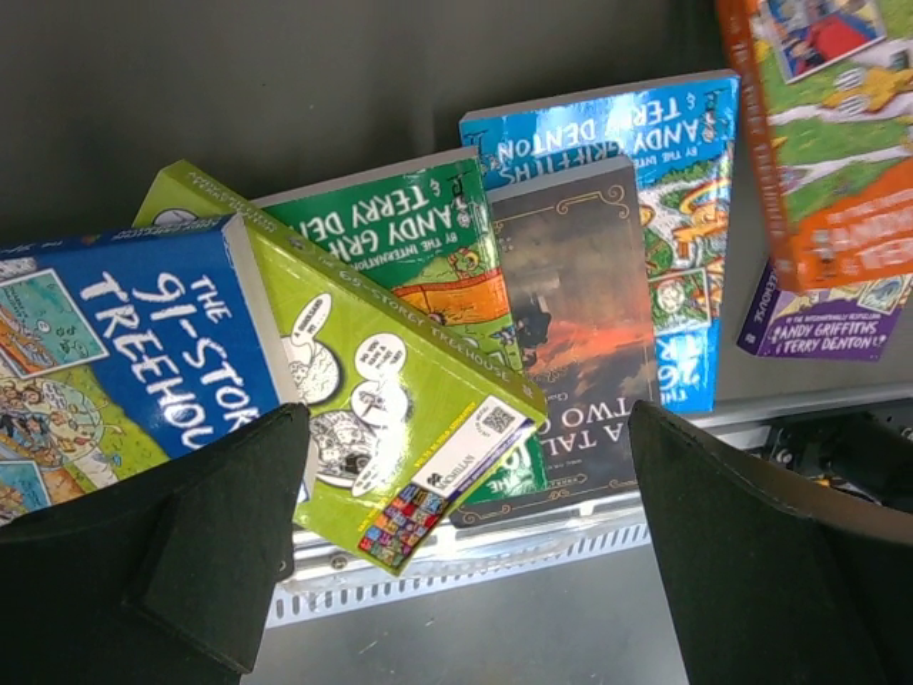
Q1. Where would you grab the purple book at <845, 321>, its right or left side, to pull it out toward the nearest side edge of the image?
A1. right

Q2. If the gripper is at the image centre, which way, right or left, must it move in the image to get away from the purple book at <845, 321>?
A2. left

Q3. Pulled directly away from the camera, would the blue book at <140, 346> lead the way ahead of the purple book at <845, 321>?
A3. no

